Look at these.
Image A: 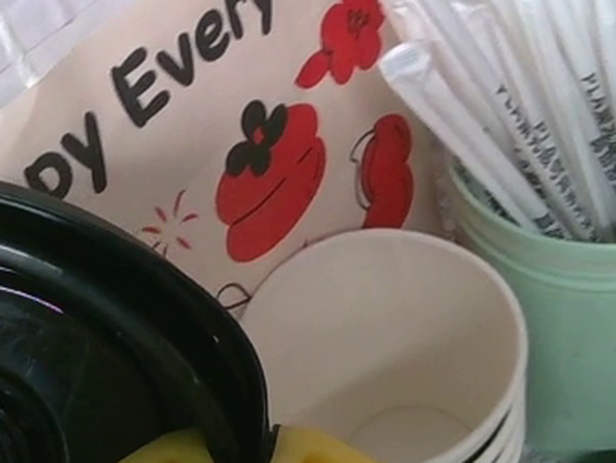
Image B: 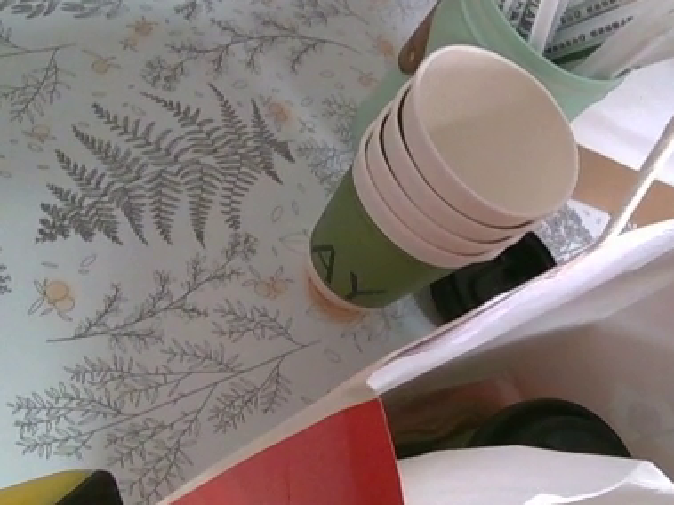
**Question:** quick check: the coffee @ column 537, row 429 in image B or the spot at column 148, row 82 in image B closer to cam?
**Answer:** The nearer one is the coffee @ column 537, row 429 in image B.

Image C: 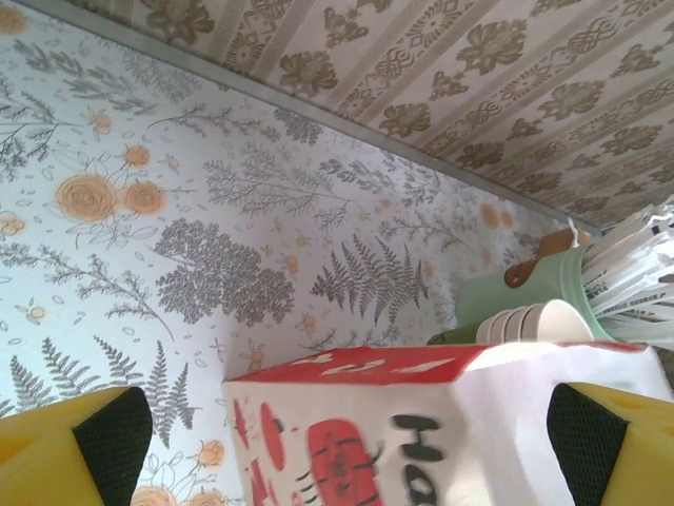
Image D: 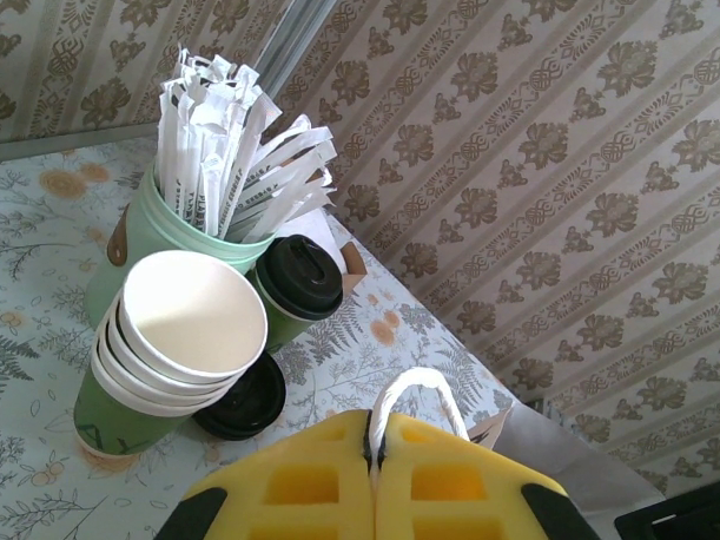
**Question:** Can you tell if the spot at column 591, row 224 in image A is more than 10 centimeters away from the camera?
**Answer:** Yes.

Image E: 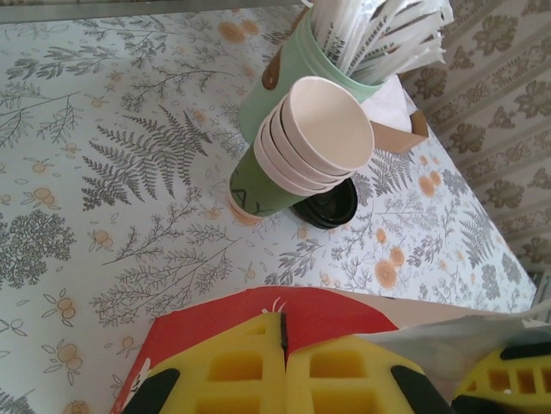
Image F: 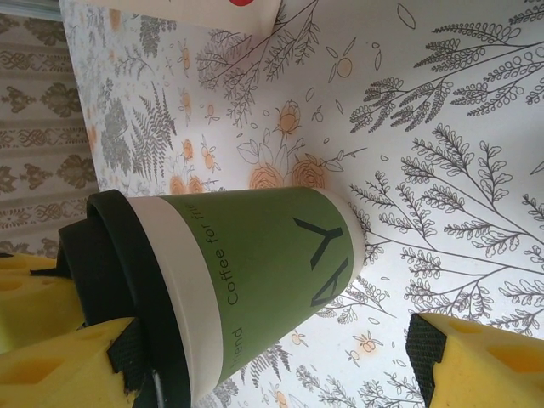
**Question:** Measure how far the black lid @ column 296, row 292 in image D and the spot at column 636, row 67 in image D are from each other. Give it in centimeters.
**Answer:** About 53.2 centimeters apart.

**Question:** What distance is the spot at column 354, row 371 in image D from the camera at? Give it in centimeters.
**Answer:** It's 55.1 centimeters away.

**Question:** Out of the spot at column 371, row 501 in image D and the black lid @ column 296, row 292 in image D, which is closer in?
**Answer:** The spot at column 371, row 501 in image D is nearer.

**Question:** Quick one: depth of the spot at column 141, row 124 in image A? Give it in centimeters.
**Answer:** 18.4 centimeters from the camera.

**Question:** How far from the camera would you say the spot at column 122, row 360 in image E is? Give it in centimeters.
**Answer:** Estimated at 27.3 centimeters.

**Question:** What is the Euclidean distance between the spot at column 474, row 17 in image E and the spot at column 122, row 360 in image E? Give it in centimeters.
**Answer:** About 76.2 centimeters apart.

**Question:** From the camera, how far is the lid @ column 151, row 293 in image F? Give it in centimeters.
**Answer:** Its depth is about 9.4 centimeters.

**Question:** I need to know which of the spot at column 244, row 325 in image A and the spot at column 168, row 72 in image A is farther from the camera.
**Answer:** The spot at column 244, row 325 in image A sits farther back.

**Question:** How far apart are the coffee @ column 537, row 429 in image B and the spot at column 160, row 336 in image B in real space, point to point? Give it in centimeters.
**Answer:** Looks like 19.4 centimeters.

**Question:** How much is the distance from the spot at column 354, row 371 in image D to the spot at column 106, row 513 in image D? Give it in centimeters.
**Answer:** 29.4 centimeters

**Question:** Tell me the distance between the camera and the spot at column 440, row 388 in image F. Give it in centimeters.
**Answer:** The spot at column 440, row 388 in image F sits about 7.7 centimeters away.

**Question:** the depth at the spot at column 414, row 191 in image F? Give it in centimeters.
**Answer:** Roughly 14.7 centimeters from the viewpoint.

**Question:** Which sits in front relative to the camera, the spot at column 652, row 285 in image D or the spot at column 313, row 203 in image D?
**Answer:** The spot at column 313, row 203 in image D is the nearer one.

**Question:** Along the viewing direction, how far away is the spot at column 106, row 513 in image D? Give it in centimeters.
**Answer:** Looks like 31.3 centimeters.

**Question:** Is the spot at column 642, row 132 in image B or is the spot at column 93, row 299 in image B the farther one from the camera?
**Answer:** That would be the spot at column 642, row 132 in image B.

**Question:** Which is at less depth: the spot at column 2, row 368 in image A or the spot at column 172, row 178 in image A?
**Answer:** The spot at column 2, row 368 in image A, it seems.

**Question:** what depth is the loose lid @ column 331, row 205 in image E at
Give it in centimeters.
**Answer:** I'd estimate 42.7 centimeters.

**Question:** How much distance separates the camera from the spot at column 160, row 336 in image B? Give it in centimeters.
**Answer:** 36.3 centimeters.

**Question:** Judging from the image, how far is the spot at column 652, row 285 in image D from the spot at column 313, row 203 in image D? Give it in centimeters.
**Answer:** Estimated: 58.0 centimeters.

